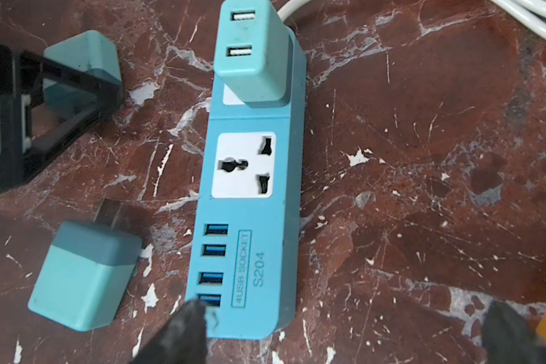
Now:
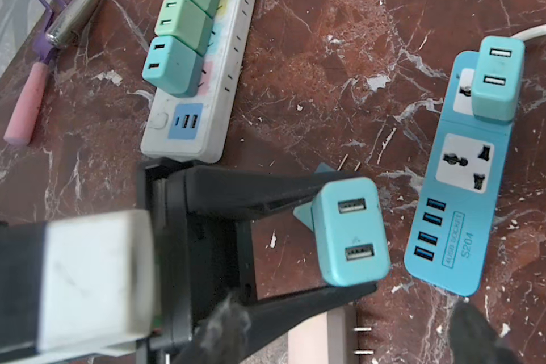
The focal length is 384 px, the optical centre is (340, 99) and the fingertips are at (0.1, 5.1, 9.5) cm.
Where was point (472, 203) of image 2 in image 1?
[259, 213]
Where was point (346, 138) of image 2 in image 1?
[110, 175]
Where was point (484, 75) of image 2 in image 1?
[227, 48]
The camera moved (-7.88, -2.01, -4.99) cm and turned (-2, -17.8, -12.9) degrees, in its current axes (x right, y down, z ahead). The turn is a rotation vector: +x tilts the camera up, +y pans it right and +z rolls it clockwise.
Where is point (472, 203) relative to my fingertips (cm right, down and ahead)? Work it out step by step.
Same point in image 1: (259, 213)
Lens distortion: small
Corrected for the turn = (259, 213) rotated by (2, 17.8, 12.9) degrees = (358, 189)
Disparity in x = 358 - 472 = -114 px
Pixels from centre = 358 - 340 = 18 px
Depth = (focal length * move right - pixels from centre * move ahead) / disparity = (384 * (-7.88) - 18 * (-4.99)) / (-114) = (-3025.92 - (-89.82)) / (-114) = -2936.1 / (-114) = 25.8 cm
Right of the camera ~ 8.9 cm
Down from the camera ~ 6.5 cm
From the fingertips = (right, down, depth) - fingertips = (8.9, 6.5, 25.8) - (0.1, 5.1, 9.5) = (8.8, 1.4, 16.3) cm
Would closing now pinch that exact spot? no
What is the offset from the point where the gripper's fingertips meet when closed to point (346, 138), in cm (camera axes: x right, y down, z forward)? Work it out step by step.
Same point in image 1: (110, 175)
Lens distortion: small
Corrected for the turn = (110, 175) rotated by (2, 17.8, 12.9) degrees = (242, 119)
Disparity in x = 242 - 346 = -104 px
Pixels from centre = 242 - 340 = -98 px
Depth = (focal length * move right - pixels from centre * move ahead) / disparity = (384 * (-7.88) - (-98) * (-4.99)) / (-104) = (-3025.92 - 489.02) / (-104) = -3514.94 / (-104) = 33.8 cm
Right of the camera ~ 0.5 cm
Down from the camera ~ 3.1 cm
From the fingertips = (right, down, depth) - fingertips = (0.5, 3.1, 33.8) - (0.1, 5.1, 9.5) = (0.4, -2.0, 24.3) cm
Would closing now pinch that exact spot? no
